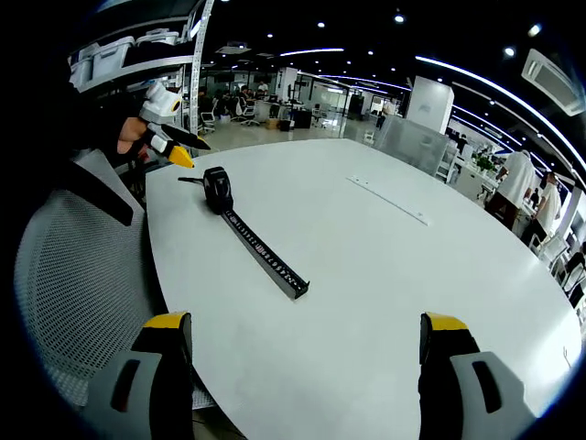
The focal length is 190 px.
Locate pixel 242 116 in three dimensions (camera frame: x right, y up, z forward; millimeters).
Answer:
(-1601, 3027, 4649)

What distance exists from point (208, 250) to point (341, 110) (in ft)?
21.324

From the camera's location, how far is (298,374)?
176 mm

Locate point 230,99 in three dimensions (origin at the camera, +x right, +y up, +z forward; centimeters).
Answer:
(-200.3, 364.0, 450.1)

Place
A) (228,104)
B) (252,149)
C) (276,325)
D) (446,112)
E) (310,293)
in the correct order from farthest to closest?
(228,104)
(446,112)
(252,149)
(310,293)
(276,325)

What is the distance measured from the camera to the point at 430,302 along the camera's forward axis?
0.268m

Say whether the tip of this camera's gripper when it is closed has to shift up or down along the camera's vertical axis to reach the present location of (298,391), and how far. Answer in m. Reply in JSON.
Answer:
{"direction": "down", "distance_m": 0.124}

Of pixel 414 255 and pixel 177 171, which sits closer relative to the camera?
pixel 414 255

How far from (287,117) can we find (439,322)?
17.373ft

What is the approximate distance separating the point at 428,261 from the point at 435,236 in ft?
0.431

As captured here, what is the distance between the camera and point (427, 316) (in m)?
0.086

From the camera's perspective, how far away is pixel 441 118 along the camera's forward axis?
10.888 feet

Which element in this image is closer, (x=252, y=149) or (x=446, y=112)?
(x=252, y=149)

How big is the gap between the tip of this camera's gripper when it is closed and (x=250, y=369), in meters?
0.129

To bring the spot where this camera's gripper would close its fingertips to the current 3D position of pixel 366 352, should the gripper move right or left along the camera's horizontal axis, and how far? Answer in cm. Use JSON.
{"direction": "right", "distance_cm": 8.3}

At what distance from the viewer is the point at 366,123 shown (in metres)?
5.101

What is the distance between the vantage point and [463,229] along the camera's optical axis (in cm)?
49.6

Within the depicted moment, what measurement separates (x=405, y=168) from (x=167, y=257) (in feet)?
3.494

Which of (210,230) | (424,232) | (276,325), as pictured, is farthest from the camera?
(424,232)

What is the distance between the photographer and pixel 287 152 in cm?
77.5

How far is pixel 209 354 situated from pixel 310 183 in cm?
49.1

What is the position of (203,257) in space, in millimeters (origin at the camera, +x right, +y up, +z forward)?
(-161, -53, 295)

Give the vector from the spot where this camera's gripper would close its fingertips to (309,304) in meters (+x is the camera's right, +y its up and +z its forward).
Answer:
(0.009, -0.050, 0.131)

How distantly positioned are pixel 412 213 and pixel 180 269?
0.591 metres

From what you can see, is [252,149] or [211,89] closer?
[252,149]

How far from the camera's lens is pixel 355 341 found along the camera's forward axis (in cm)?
21.6

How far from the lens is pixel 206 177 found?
37.2 cm
